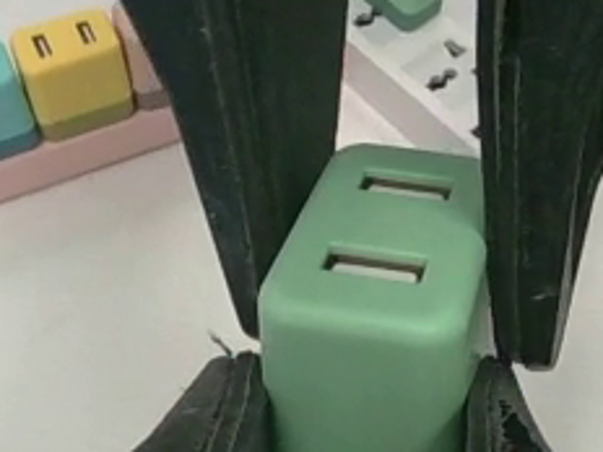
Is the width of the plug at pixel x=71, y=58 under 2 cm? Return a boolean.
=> false
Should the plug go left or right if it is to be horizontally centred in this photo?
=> right
